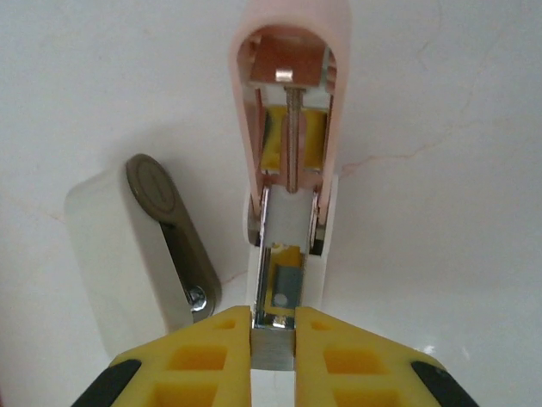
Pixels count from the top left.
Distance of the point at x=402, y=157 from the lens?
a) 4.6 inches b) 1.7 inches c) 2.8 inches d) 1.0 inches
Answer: a) 4.6 inches
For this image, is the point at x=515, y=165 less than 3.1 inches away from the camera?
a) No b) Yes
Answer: a) No
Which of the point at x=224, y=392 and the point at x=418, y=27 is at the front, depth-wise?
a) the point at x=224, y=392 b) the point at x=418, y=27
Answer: a) the point at x=224, y=392
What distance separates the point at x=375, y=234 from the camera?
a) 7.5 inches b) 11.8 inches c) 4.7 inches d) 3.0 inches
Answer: c) 4.7 inches
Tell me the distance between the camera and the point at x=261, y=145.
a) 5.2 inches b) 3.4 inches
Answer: b) 3.4 inches
